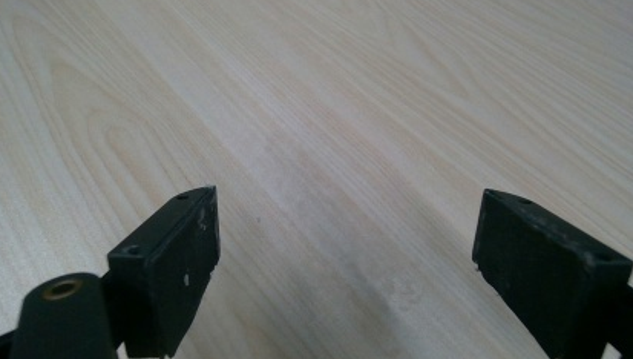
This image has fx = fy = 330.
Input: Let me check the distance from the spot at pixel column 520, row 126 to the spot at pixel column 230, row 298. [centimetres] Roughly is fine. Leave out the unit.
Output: 18
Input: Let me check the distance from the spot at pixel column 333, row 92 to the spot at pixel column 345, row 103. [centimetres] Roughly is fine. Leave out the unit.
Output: 1
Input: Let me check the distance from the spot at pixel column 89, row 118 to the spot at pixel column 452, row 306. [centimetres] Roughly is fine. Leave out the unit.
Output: 18
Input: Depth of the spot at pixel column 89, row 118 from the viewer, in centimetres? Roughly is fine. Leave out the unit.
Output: 15
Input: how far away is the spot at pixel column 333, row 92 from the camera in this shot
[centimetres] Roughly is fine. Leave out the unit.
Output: 18
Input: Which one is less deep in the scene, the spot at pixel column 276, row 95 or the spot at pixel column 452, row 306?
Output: spot at pixel column 452, row 306
